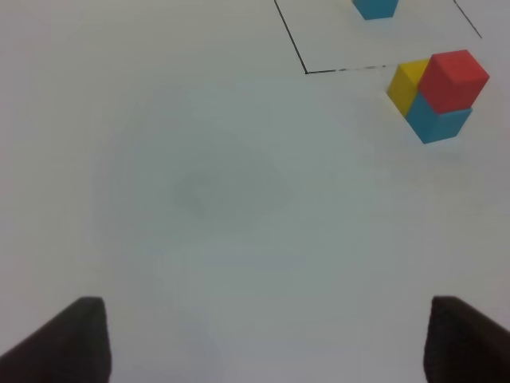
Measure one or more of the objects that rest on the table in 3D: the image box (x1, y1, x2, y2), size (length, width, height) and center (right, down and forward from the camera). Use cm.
- blue cube: [406, 93, 473, 144]; [5.2, 3.0, 3.1]; [17.6, -6.7, 48.1] cm

